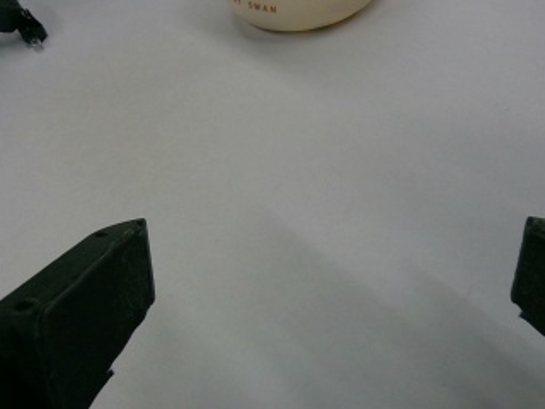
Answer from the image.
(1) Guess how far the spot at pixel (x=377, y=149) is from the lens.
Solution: 15.9cm.
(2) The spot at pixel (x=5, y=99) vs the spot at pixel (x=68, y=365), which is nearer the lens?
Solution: The spot at pixel (x=68, y=365).
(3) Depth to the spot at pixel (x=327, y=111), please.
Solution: 17.8cm.
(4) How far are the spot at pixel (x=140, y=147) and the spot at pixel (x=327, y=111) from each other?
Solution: 9.5cm.
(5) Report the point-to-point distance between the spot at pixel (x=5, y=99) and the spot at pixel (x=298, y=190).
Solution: 20.4cm.
